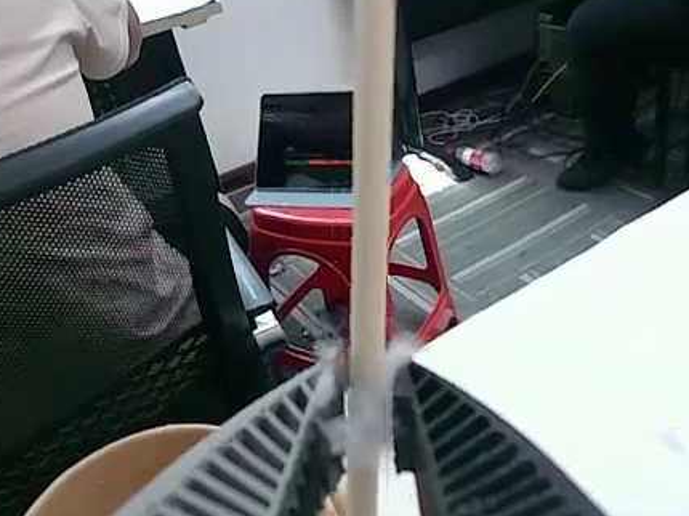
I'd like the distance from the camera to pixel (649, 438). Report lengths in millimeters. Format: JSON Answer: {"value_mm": 350}
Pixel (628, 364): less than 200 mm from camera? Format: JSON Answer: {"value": false}
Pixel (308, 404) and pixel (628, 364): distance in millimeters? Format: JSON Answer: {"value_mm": 313}
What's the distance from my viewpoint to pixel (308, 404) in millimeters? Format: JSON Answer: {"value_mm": 112}
